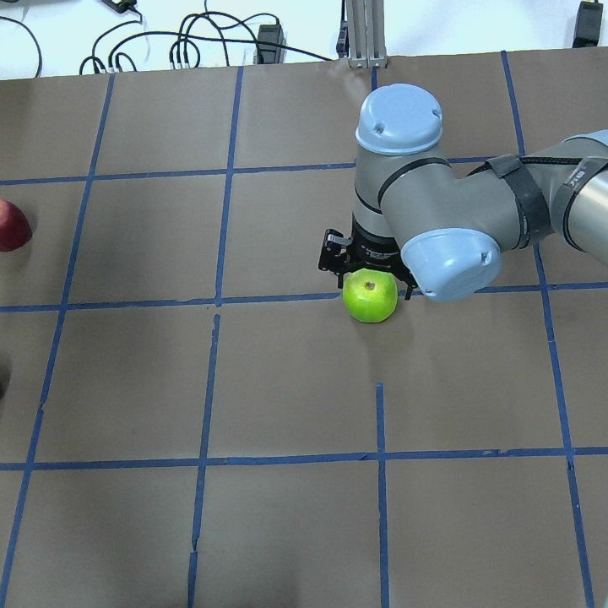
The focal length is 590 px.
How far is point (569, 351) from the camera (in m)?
0.833
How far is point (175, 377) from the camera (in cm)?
85.0
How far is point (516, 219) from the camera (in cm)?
50.4
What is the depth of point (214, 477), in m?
0.787
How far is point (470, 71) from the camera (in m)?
1.050
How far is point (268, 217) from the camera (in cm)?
95.0
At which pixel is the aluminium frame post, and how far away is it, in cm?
(366, 46), 102.6 cm
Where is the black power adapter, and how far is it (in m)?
(588, 25), 1.157 m
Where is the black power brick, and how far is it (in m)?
(267, 54), 1.168 m
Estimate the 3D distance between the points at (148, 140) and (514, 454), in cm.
79.6
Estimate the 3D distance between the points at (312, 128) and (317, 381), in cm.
45.5
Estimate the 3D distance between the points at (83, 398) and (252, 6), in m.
0.905
